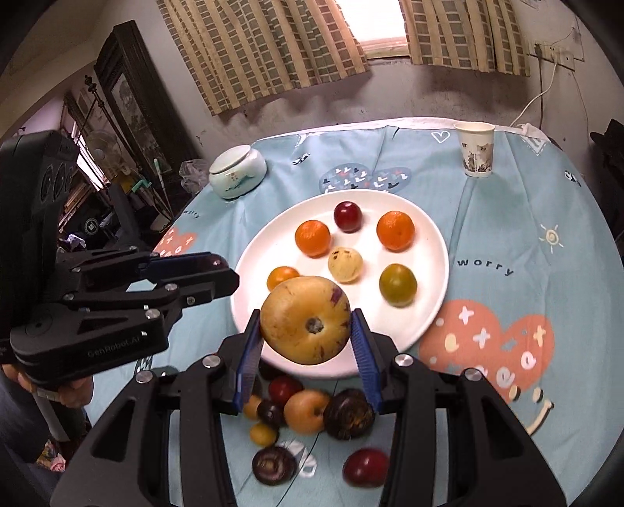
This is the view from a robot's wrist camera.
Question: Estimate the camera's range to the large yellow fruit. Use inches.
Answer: 4.1 inches

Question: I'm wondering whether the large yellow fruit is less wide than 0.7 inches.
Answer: Nope

